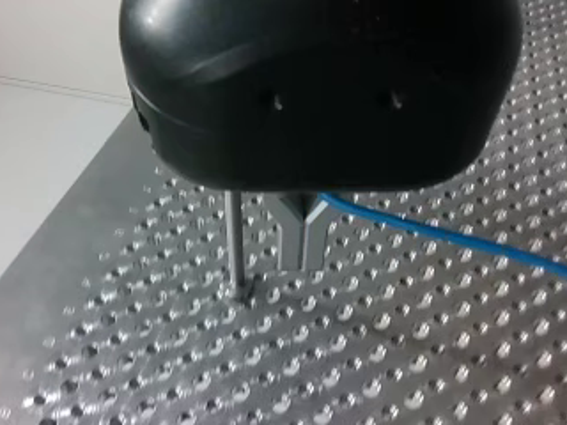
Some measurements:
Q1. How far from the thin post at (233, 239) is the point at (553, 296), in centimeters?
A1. roughly 18.1 centimeters

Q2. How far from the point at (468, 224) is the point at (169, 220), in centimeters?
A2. roughly 18.7 centimeters

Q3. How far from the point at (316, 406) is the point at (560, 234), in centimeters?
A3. roughly 19.1 centimeters

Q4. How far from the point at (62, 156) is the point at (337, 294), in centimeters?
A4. roughly 126.2 centimeters

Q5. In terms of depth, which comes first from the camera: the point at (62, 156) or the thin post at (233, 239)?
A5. the thin post at (233, 239)

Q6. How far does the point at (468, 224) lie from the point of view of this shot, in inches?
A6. roughly 13.4 inches

